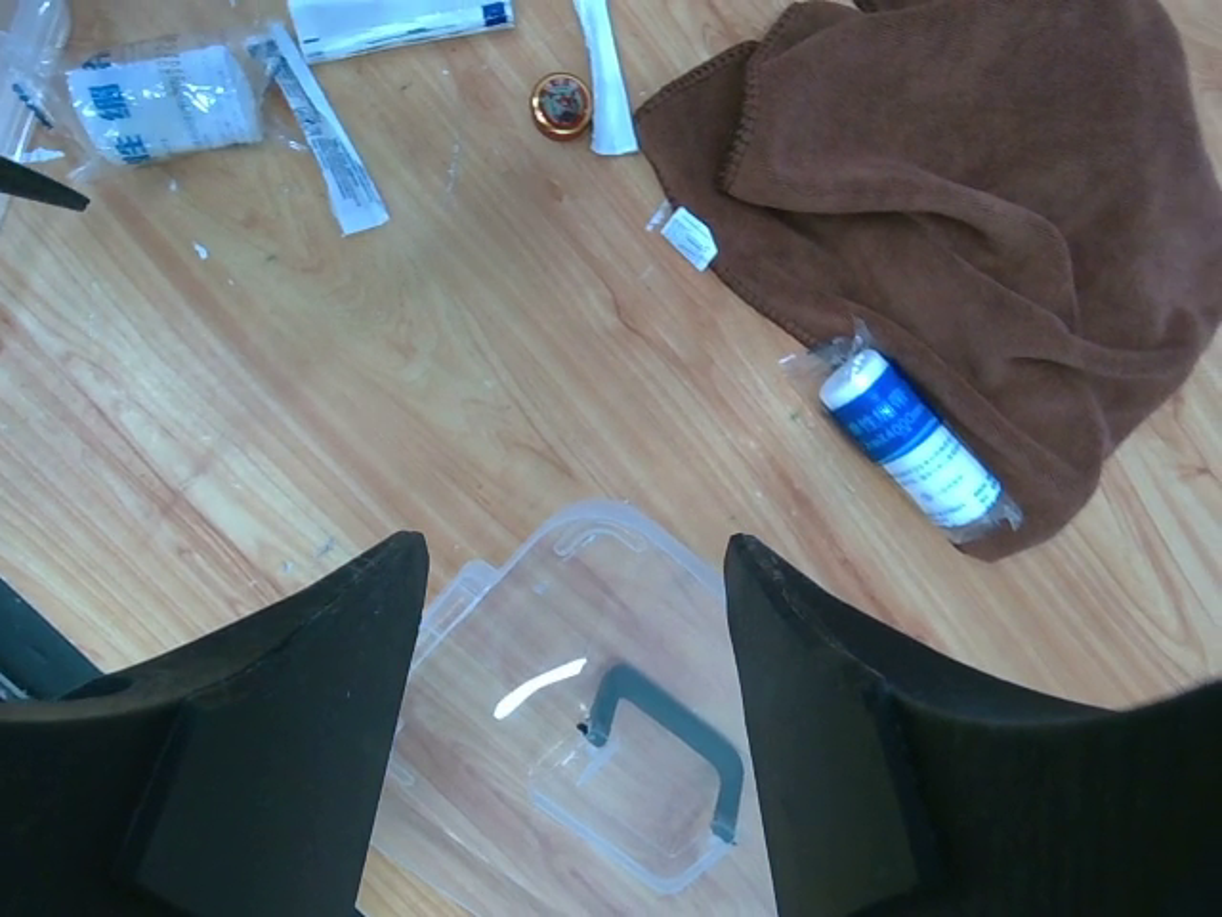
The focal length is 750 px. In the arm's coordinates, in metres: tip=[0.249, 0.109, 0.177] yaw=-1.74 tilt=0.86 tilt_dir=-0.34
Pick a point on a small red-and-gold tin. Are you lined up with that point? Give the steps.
Small red-and-gold tin: pixel (562, 104)
Spot straight below the gripper: (511, 489)
Error right in the picture ≈ 0.020 m
Error up in the picture ≈ 0.158 m
Picture right, in the arm's axes = (cos(yaw), sin(yaw)) = (cos(-1.74), sin(-1.74)) = (-0.168, -0.986)
Picture up, in the arm's axes = (-sin(yaw), cos(yaw)) = (0.986, -0.168)
Move = error right × picture right + error up × picture up = 0.020 × (-0.168, -0.986) + 0.158 × (0.986, -0.168) = (0.152, -0.046) m
Target = tip + move = (0.249, 0.109) + (0.152, -0.046) = (0.401, 0.063) m
Length of the move = √(0.152² + (-0.046)²) = 0.159 m
Lined up (within 0.02 m)? 0.159 ≥ 0.02, so no
